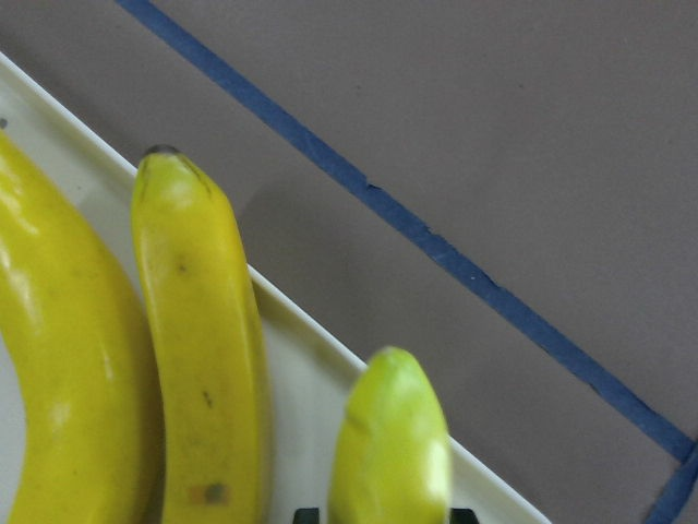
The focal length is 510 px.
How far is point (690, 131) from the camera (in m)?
0.220
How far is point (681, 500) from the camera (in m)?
0.191
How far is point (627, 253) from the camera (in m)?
0.208
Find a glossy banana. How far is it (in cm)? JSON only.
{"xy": [190, 255], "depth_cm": 15.2}
